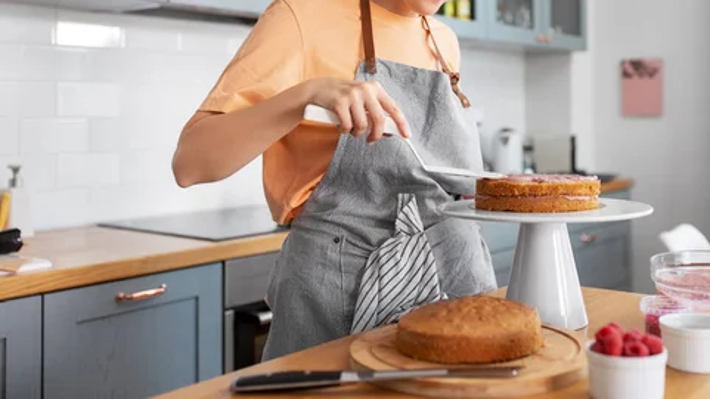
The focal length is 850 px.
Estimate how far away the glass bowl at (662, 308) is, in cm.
117.1
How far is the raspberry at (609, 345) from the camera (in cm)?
89.2
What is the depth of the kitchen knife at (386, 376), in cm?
91.3
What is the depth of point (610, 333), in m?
0.907
